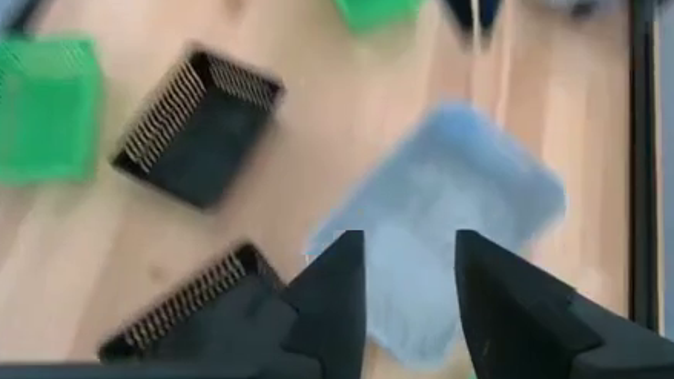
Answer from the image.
Out of pixel (439, 306) and pixel (269, 152), the one further from the camera is pixel (269, 152).
Along the camera's viewing axis, pixel (424, 200) is 19.7 in out.
Measured from the camera, pixel (407, 296) is 18.5 in away.
In camera coordinates, pixel (401, 160) has a depth of 20.0 in.
The z-distance from the camera to pixel (11, 125) is 21.6 in.
Looking through the camera, pixel (261, 105) is about 22.0 in away.
